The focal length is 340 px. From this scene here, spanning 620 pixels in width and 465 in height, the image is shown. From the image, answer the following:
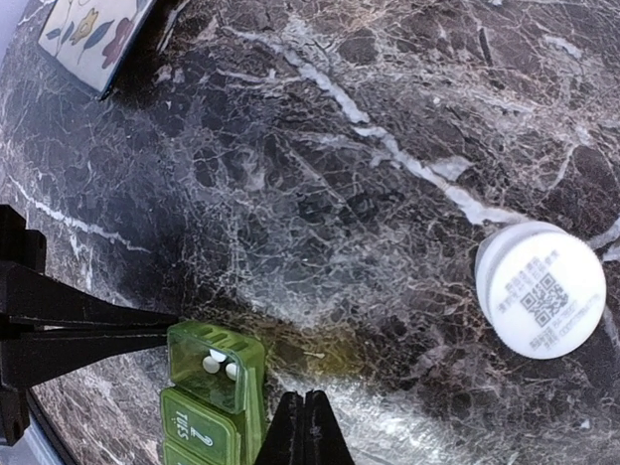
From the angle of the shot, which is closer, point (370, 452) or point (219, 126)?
point (370, 452)

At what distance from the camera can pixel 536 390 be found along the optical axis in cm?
9.3

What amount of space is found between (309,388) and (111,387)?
0.145 metres

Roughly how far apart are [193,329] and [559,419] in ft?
0.481

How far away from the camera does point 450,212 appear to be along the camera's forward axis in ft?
0.353

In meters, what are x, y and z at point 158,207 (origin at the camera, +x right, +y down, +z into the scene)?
(-0.077, -0.013, 0.161)

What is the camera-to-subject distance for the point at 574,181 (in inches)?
3.53

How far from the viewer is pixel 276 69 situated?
0.135m

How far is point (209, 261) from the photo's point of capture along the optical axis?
0.481 feet

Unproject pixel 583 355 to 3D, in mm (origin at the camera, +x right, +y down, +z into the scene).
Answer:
(95, 42, 86)

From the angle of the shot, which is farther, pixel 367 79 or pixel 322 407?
pixel 367 79

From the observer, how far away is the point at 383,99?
117mm

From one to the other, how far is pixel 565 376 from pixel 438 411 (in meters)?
0.048

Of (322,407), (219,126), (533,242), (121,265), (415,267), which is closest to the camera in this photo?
(533,242)

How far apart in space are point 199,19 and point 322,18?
0.076m

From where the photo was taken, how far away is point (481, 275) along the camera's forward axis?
7.5cm

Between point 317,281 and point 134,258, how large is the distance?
0.107 m

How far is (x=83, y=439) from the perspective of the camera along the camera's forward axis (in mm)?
205

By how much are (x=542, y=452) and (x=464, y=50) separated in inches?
6.02

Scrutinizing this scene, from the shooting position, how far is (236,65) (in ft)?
0.471

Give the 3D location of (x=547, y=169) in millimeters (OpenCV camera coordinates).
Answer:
(80, -21, 94)

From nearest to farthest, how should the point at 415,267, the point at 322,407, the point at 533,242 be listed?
the point at 533,242
the point at 322,407
the point at 415,267

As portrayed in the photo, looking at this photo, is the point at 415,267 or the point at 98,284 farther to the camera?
the point at 98,284
